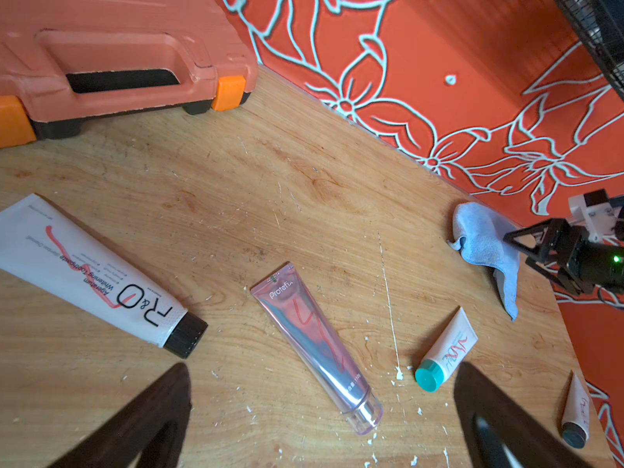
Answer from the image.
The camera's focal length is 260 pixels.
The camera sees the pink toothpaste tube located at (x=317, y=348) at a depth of 247 millimeters.
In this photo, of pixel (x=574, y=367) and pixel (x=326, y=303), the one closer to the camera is pixel (x=326, y=303).
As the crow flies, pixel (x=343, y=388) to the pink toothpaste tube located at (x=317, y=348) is 39 millimeters.
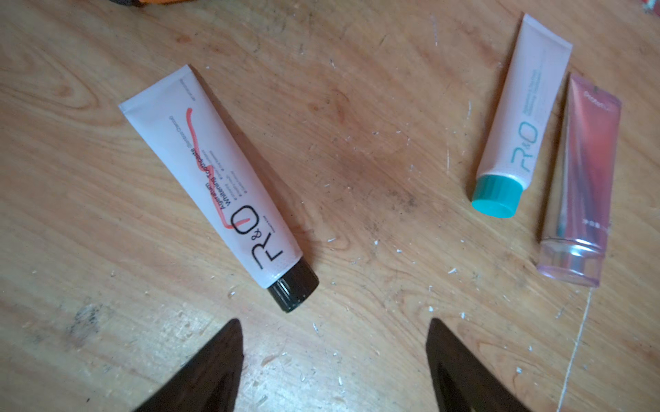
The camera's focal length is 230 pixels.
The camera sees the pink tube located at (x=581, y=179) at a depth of 180 millimeters.
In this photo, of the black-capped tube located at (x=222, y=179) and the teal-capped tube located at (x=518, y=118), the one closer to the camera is the black-capped tube.
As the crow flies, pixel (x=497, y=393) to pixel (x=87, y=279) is 212 millimeters.
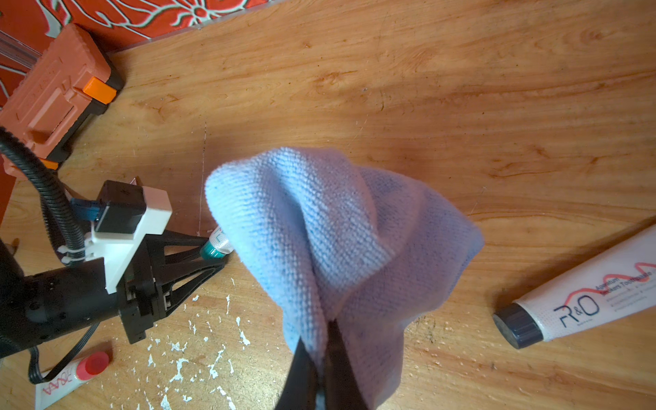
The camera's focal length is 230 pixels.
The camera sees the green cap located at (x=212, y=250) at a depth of 283 millimeters.
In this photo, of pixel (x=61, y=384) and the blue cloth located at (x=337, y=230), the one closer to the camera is the blue cloth located at (x=337, y=230).
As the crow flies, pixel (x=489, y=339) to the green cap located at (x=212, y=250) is 300 millimeters.
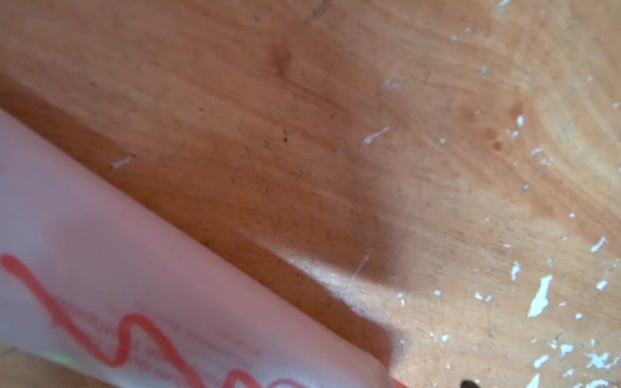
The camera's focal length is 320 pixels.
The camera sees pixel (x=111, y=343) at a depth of 61 millimeters.
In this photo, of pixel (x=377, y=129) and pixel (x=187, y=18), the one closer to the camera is pixel (x=187, y=18).
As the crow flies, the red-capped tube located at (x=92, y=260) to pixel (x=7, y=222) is 14 millimeters.
